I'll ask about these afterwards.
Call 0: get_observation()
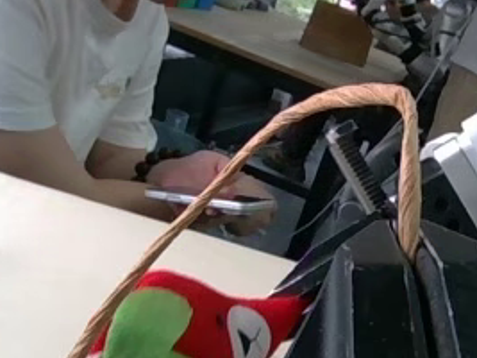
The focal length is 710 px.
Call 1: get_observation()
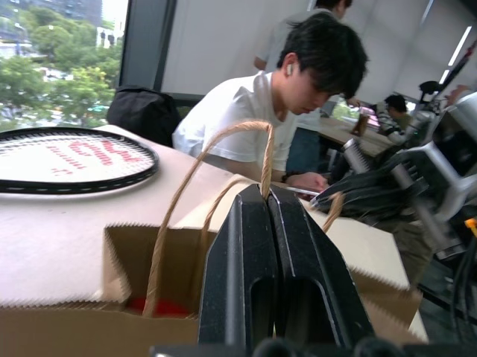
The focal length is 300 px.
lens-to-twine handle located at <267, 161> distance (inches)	4.3
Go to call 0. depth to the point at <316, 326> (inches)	2.8
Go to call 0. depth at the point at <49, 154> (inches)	30.9
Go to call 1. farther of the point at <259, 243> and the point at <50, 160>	point at <50, 160>
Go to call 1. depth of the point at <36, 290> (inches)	10.8
